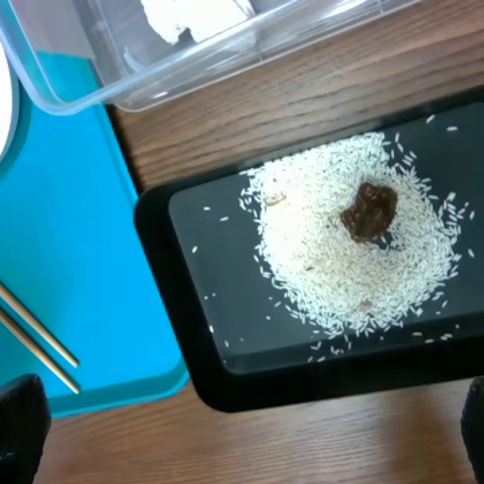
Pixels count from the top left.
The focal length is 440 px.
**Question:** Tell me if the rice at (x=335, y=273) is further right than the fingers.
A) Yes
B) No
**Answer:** A

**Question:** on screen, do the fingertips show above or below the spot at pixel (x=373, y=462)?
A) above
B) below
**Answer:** A

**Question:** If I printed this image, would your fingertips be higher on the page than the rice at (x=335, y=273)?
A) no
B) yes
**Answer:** A

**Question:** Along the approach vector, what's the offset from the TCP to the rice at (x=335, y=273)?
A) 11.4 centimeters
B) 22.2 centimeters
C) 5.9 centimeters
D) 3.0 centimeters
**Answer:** B

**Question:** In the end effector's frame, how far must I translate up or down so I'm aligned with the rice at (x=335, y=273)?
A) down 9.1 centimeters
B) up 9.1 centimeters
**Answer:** A

